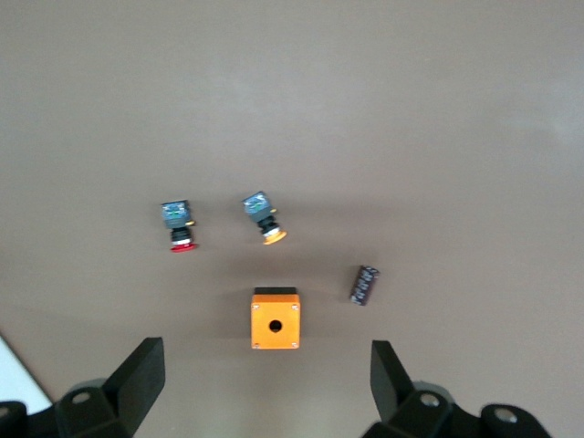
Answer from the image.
Q1. Suppose you drive the end effector forward by 30 inches. Would you still come up short of the orange box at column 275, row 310?
1. No 2. Yes
A1. 1

